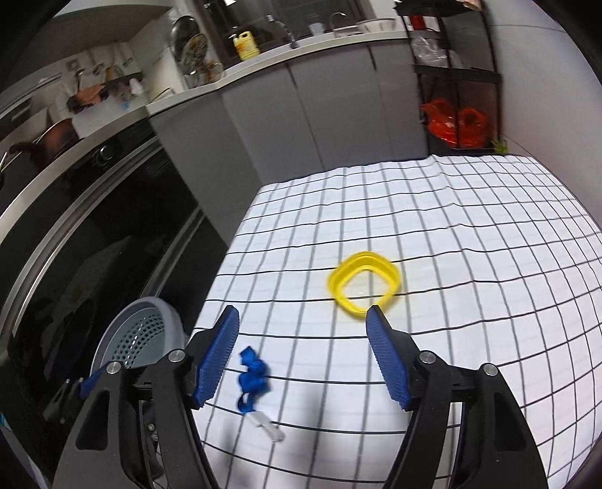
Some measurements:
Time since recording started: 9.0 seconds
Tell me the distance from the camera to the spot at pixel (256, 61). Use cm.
111.8 cm
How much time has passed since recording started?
9.0 seconds have passed since recording started.
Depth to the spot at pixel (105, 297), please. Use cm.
38.4 cm
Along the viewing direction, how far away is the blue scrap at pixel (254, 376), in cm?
19.7 cm
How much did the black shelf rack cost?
Can't tell from the photo.
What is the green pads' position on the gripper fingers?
The pads are blue, on the inner sides.
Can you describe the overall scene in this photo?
A gripper with two blue-padded fingers is held over a white surface with a dark grid pattern in a kitchen. Some colorful items lie on the surface, and a basket with holes sits off to the left. Behind are grey cabinets, a counter with kitchen items, a dark oven and a black shelf rack.
